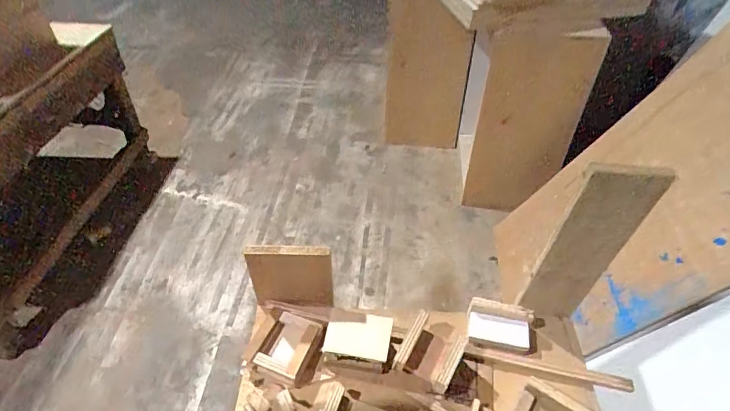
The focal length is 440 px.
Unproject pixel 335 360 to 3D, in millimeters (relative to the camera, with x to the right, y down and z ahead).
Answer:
(-45, 239, 680)

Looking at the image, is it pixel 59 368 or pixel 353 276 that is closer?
pixel 59 368

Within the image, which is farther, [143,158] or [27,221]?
[143,158]

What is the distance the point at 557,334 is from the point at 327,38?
59.40 inches

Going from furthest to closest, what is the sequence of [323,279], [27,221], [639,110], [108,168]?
[108,168], [27,221], [639,110], [323,279]

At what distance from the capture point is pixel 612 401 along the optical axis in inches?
44.13

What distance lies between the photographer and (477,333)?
0.72 m

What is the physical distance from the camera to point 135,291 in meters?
1.67

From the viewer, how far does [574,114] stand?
6.213ft

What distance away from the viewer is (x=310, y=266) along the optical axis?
0.66 m

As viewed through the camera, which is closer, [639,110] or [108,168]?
[639,110]

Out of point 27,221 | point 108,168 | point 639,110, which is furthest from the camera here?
point 108,168

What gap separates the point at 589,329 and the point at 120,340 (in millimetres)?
1545

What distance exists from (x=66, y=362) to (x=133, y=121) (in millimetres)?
1145

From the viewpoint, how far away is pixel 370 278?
1.70 m

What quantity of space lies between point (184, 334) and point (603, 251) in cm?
140.4

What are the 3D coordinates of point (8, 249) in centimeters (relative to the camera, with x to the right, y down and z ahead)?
(-121.5, 15.0, 151.2)

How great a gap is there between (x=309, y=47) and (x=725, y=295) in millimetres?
1793

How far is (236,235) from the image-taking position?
5.986 ft

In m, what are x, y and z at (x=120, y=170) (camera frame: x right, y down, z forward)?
(-1.109, -0.159, 2.009)

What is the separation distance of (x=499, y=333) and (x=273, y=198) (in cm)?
138.8

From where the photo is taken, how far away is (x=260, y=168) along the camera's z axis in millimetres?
2020

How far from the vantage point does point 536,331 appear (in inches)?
29.20
